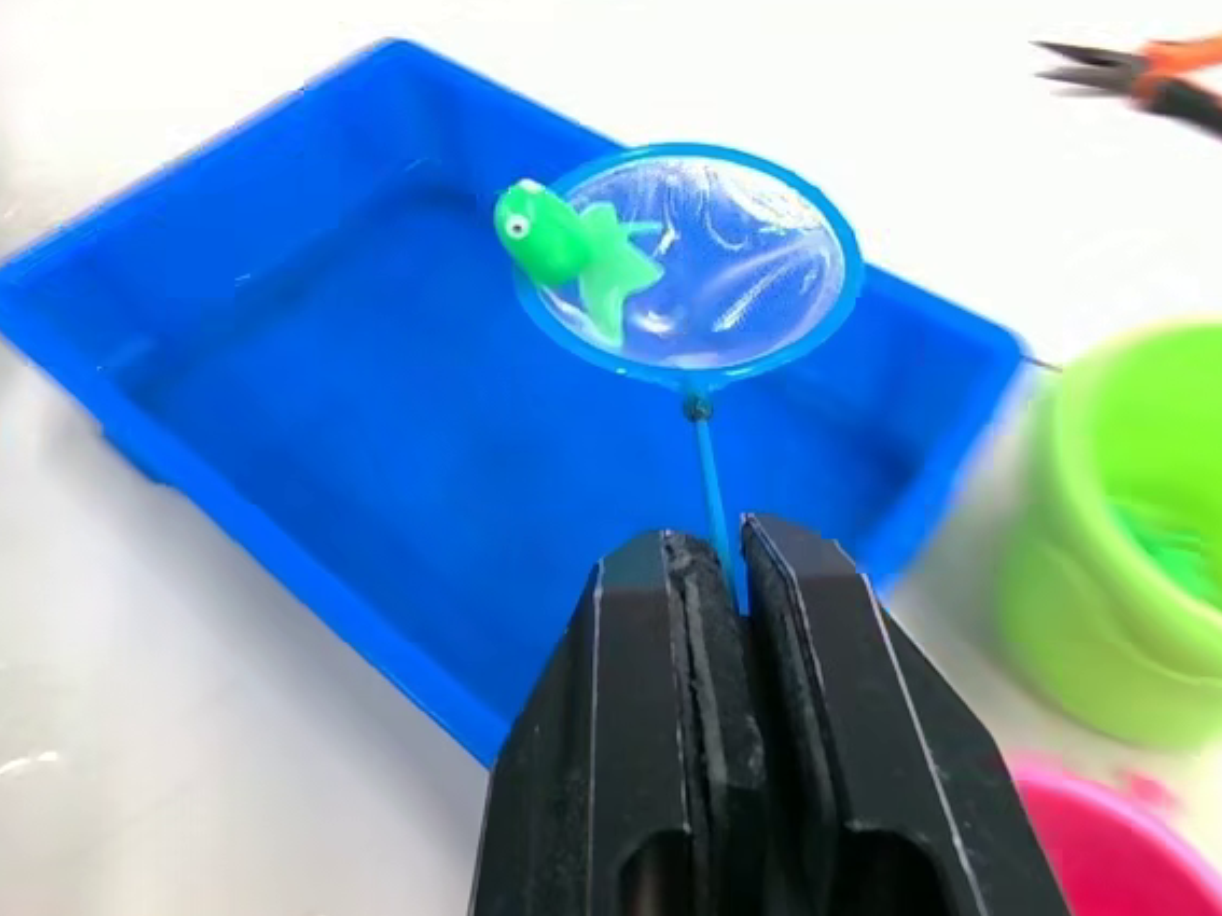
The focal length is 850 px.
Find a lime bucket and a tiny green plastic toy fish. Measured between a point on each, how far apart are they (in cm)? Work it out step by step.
Lime bucket: at (1169, 587), depth ≈ 18.5 cm
Tiny green plastic toy fish: at (559, 244), depth ≈ 18.1 cm
Offset across the image ≈ 15.4 cm
Depth offset = 18.5 − 18.1 = 0.4 cm
Straight-line distance = √(offset across the image² + depth offset²) = √(15.4² + 0.4²) = 15.4 cm
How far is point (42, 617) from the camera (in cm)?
29.2
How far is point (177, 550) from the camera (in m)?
0.304
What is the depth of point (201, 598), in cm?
29.4
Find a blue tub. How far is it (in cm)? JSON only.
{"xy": [287, 324], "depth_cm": 34.8}
